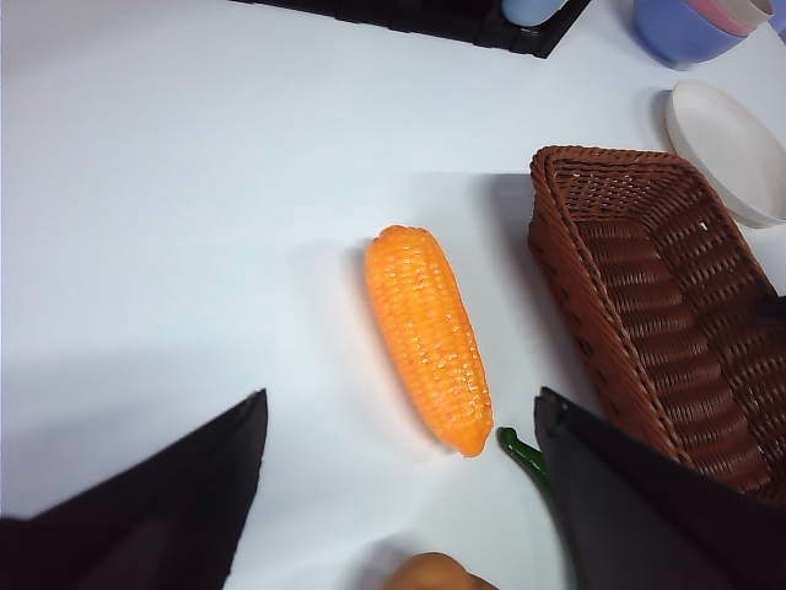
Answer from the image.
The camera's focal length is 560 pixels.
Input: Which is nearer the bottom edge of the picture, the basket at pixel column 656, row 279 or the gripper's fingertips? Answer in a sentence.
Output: The gripper's fingertips are closer to the bottom edge than the basket at pixel column 656, row 279.
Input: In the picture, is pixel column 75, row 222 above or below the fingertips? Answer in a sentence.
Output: In the picture, pixel column 75, row 222 is above the fingertips.
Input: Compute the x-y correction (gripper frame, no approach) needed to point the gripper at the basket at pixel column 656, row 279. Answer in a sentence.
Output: To center the basket at pixel column 656, row 279 on the tool axis, the gripper moves 20.2 cm to the right and 7.2 cm down.
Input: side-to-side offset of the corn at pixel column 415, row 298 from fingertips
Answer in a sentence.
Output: The lateral move that lines the hand up with the corn is 0.7 cm to the right.
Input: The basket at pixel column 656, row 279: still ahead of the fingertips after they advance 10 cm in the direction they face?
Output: yep
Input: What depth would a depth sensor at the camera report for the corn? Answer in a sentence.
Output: Looking through the camera, the corn is about 30.8 cm away.
